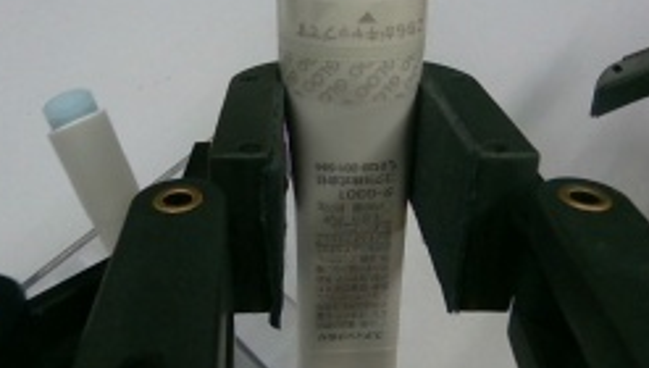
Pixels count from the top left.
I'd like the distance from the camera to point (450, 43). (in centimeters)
32.4
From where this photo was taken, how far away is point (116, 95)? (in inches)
11.0
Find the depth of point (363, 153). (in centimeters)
10.0
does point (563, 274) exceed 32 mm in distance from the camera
yes
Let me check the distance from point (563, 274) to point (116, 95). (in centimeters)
25.5
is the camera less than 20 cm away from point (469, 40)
no
